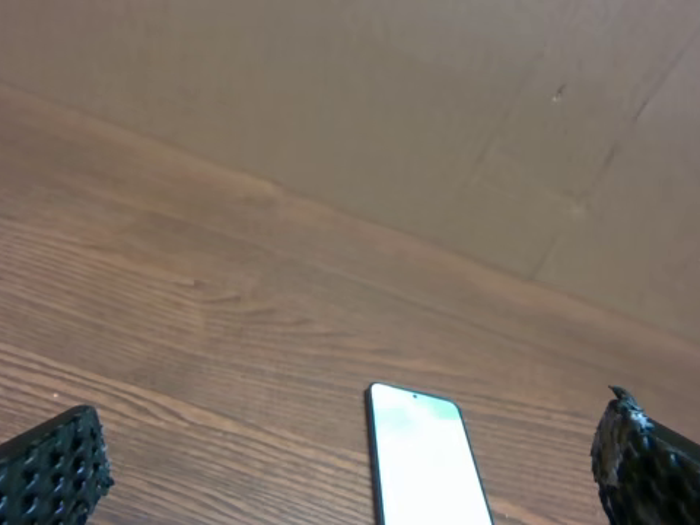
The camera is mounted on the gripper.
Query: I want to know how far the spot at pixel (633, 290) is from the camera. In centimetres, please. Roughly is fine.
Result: 67 cm or so.
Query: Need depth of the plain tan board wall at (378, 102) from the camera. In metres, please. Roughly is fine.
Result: About 0.56 m.
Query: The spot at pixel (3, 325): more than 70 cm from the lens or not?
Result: No.
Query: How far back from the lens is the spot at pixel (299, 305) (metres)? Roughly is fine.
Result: Close to 0.42 m.
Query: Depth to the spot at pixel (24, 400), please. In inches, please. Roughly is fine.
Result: It's roughly 10 in from the lens.
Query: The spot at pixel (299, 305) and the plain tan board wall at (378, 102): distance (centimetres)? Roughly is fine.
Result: Roughly 28 cm in a straight line.
